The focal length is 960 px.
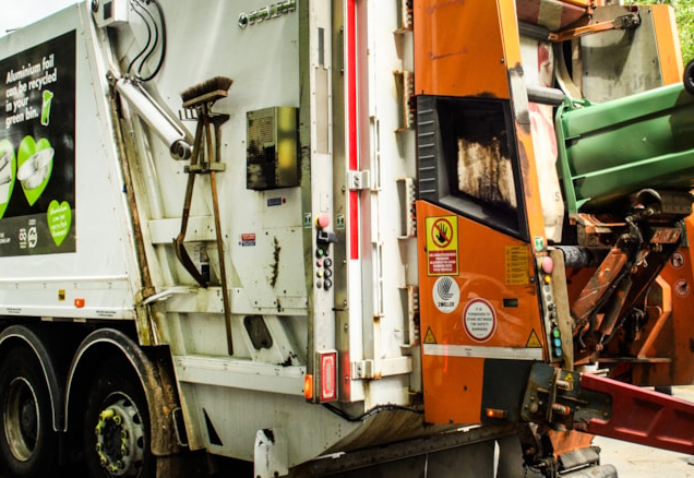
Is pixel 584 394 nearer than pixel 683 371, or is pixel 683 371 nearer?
pixel 584 394

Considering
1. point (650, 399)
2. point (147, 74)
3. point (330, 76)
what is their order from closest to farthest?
point (650, 399) → point (330, 76) → point (147, 74)

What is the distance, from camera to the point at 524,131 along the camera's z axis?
4042 millimetres

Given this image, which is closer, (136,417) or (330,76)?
(330,76)

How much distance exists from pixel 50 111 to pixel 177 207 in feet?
5.07

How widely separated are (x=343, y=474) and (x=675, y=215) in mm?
2151

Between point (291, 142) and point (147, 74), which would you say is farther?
point (147, 74)

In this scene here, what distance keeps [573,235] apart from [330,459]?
5.33ft

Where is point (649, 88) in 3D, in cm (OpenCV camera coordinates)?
(168, -84, 518)

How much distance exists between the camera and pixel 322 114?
438 cm

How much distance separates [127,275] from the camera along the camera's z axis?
5.57m

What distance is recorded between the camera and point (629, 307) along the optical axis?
4.63 m

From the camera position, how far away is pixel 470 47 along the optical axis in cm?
419

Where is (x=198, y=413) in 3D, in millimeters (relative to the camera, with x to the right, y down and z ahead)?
(-780, 926, 5258)

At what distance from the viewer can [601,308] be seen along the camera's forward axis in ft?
14.4

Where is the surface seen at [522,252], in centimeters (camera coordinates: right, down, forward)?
(73, 6, 397)

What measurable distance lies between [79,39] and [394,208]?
264 centimetres

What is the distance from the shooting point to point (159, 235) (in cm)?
544

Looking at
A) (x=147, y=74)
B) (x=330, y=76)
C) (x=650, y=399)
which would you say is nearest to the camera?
(x=650, y=399)

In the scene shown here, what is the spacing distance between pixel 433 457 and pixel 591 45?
8.17 feet

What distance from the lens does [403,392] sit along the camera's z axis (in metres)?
4.41

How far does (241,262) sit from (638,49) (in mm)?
2459

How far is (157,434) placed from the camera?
527cm
